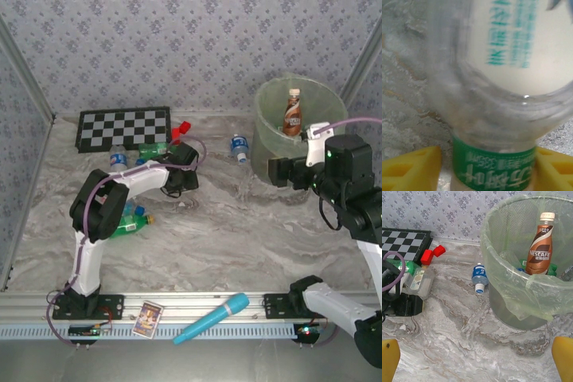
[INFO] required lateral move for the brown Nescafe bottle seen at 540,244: right
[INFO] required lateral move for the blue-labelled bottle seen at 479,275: right
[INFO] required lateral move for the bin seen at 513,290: right
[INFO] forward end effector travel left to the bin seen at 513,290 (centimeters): 16.3
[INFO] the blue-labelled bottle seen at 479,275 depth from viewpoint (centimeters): 52.2
